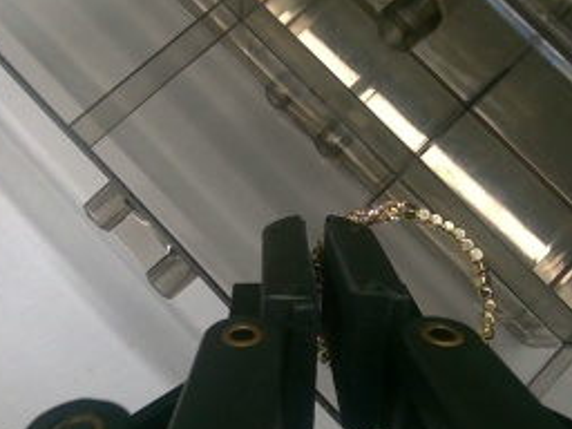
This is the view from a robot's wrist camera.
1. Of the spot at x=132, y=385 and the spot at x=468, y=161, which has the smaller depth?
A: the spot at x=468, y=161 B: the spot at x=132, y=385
A
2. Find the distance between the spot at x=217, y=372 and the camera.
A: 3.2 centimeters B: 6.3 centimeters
B
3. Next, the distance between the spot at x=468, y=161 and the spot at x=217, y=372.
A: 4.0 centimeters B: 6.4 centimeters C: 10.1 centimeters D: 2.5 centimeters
C
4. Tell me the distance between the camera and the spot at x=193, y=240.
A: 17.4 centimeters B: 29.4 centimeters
A
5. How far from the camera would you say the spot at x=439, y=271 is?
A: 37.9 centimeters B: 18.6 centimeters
B
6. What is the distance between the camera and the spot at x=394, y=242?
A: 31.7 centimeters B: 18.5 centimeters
B
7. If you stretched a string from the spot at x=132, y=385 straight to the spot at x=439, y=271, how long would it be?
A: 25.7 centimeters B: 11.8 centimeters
B
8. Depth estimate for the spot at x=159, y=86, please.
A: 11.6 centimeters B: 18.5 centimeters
B
